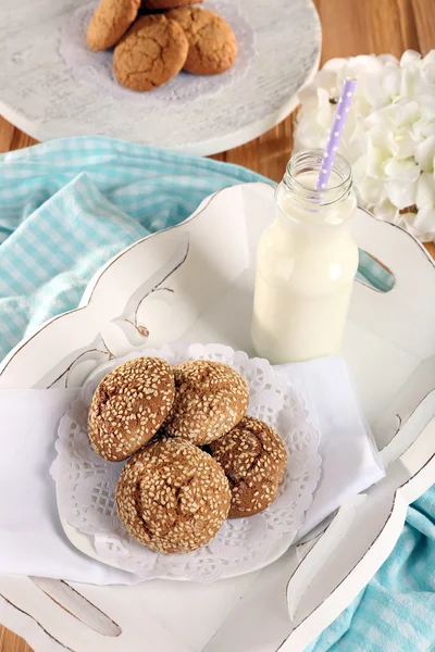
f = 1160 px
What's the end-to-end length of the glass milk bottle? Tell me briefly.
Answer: The longest visible dimension of the glass milk bottle is 13.5 centimeters.
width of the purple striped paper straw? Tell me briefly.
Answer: The breadth of the purple striped paper straw is about 0.7 centimeters.
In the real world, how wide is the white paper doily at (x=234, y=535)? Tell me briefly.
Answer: To fit around the white paper doily at (x=234, y=535), the fingers should spread 16.4 centimeters.
